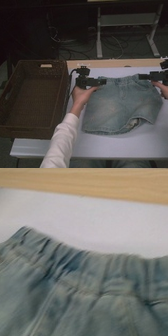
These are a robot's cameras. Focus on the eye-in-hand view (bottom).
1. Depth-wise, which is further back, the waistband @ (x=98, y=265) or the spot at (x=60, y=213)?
the spot at (x=60, y=213)
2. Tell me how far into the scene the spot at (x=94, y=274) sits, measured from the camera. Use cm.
23.7 cm
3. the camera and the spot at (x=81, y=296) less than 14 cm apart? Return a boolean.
false
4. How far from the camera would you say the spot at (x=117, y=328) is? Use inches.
7.9 in
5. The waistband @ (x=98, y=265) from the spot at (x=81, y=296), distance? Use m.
0.036 m
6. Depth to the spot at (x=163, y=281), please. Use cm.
20.8 cm
